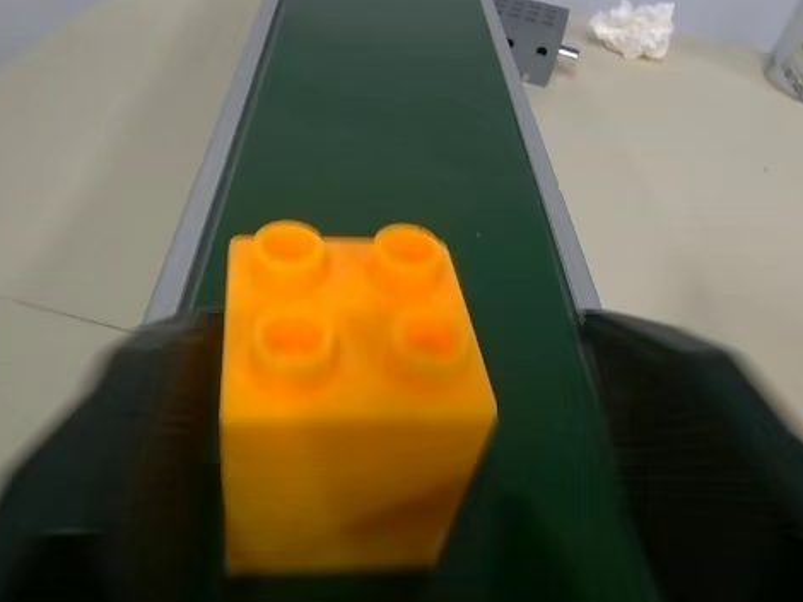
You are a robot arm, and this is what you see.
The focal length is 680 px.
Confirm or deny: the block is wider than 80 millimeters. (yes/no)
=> No.
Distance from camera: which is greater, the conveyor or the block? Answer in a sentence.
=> Measured from the camera, the farther of the conveyor and the block is the conveyor.
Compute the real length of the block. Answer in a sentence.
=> The span of the block along its longest direction is 46 millimeters.
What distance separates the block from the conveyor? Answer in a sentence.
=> The distance of the block from the conveyor is about 129 millimeters.
